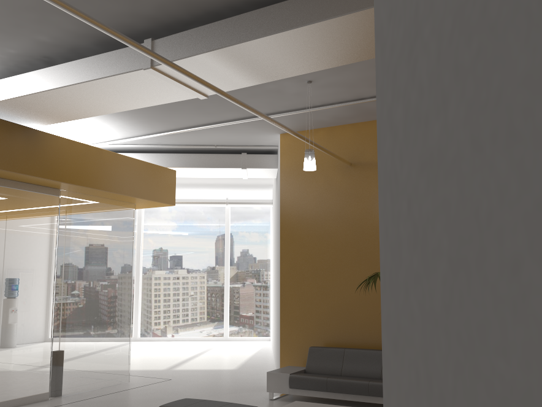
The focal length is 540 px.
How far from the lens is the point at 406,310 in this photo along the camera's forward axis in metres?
1.33

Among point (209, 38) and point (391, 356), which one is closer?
point (391, 356)

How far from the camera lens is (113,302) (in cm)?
969

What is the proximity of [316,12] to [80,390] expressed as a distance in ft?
23.5

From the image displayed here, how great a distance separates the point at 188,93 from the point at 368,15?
2.58m

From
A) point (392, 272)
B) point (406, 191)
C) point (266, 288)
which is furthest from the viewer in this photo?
point (266, 288)

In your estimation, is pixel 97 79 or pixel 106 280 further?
pixel 106 280

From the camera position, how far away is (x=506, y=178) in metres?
0.79

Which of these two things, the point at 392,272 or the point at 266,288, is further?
the point at 266,288

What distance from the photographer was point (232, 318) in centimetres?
1740

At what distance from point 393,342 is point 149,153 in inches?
399

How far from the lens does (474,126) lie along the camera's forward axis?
0.91 metres

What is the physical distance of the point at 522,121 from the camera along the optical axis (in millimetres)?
747

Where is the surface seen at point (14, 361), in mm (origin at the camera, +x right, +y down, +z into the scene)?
(-3731, 2302, 7931)

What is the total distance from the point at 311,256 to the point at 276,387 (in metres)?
2.29

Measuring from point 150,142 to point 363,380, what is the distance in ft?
19.7

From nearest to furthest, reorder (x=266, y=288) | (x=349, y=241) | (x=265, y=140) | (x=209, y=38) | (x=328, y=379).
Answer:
(x=209, y=38) → (x=328, y=379) → (x=349, y=241) → (x=265, y=140) → (x=266, y=288)

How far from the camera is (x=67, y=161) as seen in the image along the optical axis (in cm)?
843

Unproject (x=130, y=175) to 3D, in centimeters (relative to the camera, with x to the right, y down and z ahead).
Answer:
(-247, -48, 960)

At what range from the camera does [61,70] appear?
21.2 feet

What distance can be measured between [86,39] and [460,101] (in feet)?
19.8

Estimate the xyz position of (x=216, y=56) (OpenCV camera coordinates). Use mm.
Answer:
(-548, -1481, 5546)

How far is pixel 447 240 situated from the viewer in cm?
104
